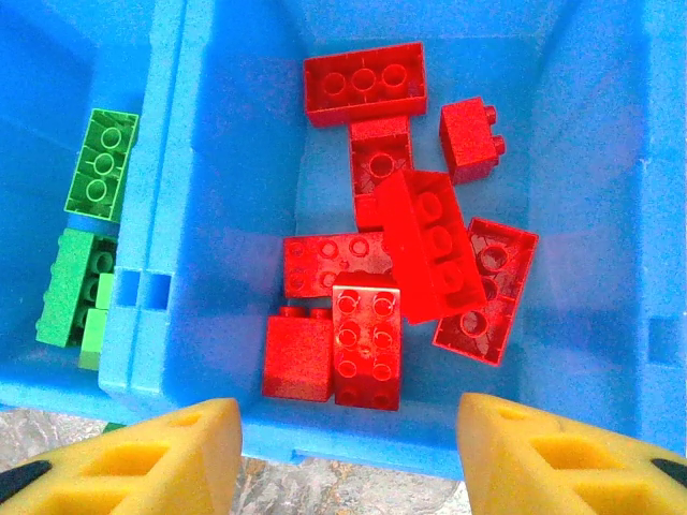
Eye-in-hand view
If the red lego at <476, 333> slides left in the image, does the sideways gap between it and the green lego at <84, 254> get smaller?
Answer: Yes.
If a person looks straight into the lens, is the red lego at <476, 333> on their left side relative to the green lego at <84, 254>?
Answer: Yes.
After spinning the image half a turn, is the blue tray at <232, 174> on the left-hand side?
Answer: No.
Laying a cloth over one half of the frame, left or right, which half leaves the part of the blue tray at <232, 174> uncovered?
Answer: Right.
